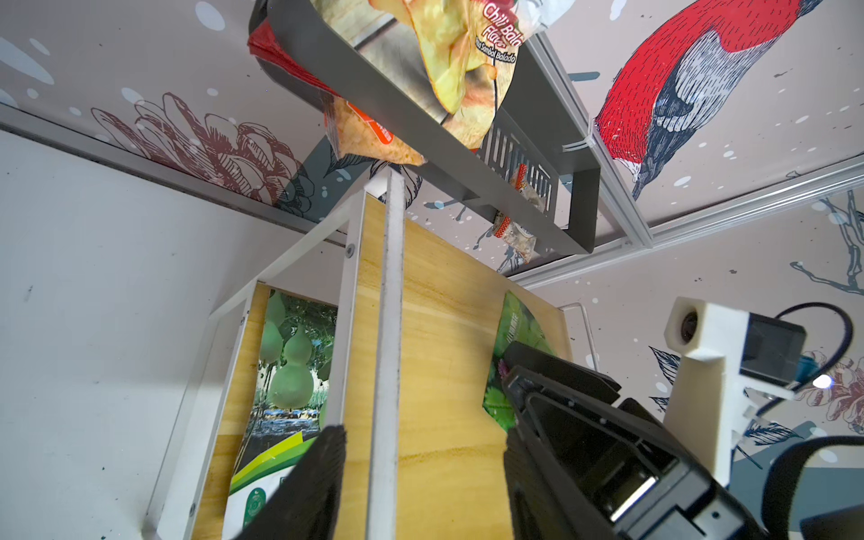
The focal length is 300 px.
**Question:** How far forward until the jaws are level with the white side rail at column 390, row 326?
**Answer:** 0.041 m.

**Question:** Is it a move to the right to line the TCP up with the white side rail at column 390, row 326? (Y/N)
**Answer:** N.

